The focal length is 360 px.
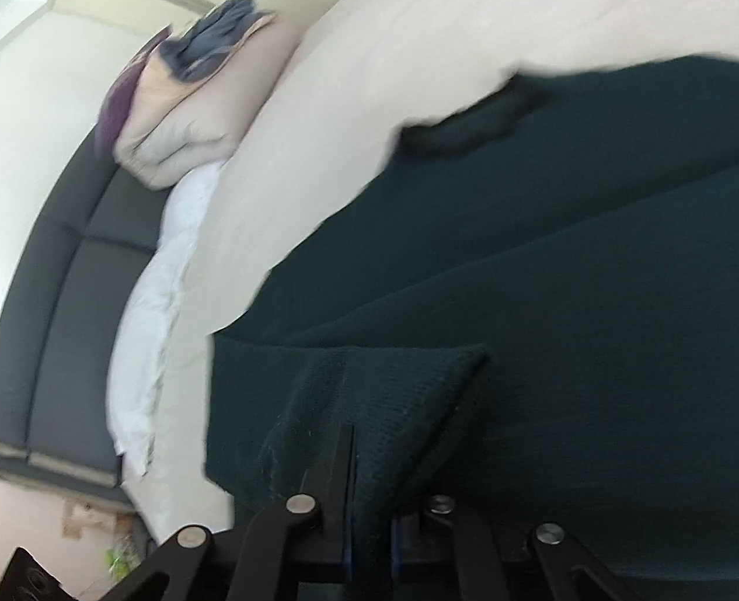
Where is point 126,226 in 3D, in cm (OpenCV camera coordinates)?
(-93.9, -31.7, 114.3)

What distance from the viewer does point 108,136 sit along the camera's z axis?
0.91m

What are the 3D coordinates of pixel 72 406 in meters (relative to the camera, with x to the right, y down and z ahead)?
(-0.989, 0.313, 0.837)

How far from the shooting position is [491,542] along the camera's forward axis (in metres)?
0.06

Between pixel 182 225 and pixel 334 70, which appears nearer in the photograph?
pixel 334 70

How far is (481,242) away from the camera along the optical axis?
148mm

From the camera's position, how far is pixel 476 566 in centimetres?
5.0

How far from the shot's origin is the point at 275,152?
55.6cm

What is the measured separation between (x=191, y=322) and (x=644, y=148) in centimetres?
71.0

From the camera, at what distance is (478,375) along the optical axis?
0.338 feet

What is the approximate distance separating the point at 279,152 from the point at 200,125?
1.853 feet

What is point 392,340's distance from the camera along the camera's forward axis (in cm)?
16.4

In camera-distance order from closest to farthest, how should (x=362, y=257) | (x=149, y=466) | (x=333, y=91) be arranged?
(x=362, y=257) < (x=333, y=91) < (x=149, y=466)

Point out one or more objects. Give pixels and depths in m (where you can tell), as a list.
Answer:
- dark headboard [68,299]: 0.946 m
- sweater [570,299]

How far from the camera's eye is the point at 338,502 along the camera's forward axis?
0.07 meters

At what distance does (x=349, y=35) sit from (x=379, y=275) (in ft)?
2.01

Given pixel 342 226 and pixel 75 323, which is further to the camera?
pixel 75 323

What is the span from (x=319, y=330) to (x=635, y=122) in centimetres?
20.1
